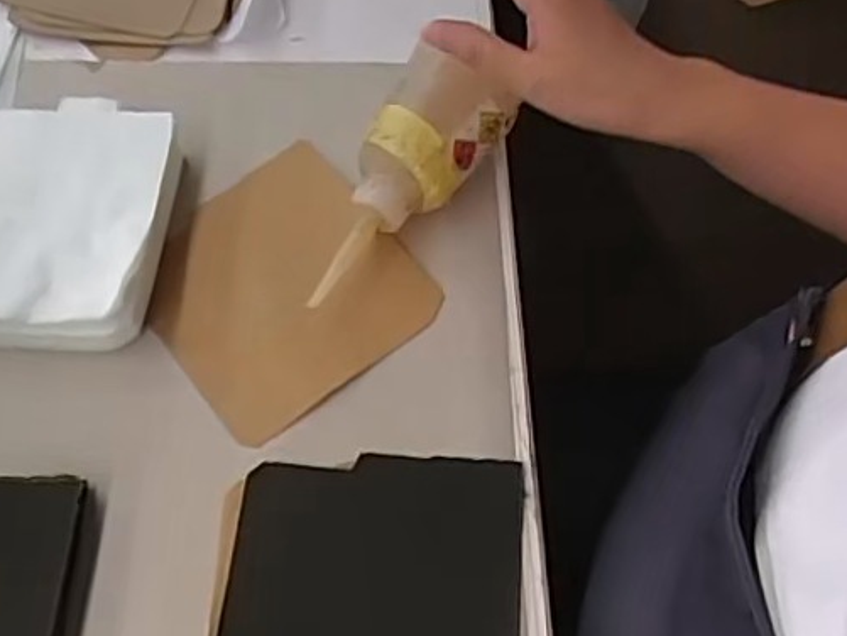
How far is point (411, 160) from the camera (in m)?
0.472
